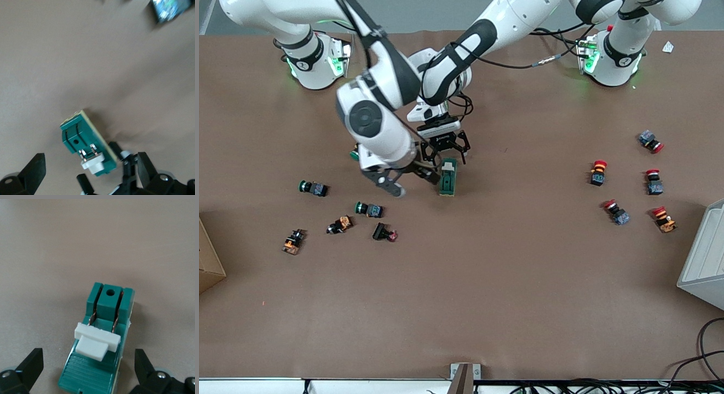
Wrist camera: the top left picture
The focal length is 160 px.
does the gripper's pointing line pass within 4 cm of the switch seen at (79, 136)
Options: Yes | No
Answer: Yes
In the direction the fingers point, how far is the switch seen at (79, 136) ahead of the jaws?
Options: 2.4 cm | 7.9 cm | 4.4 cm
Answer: 7.9 cm
